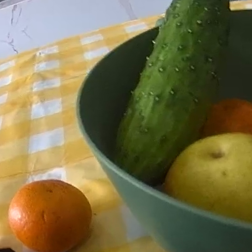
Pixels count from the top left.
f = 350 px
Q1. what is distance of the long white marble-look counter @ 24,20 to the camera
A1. 158.5 cm.

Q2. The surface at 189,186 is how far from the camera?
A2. 13.1 cm.

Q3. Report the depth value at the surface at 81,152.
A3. 26.8 cm.

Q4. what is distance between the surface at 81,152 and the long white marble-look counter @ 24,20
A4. 148.1 cm.

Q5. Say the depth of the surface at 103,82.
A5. 18.4 cm.

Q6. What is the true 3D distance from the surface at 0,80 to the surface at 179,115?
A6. 33.8 cm.

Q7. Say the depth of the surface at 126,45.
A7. 20.9 cm.

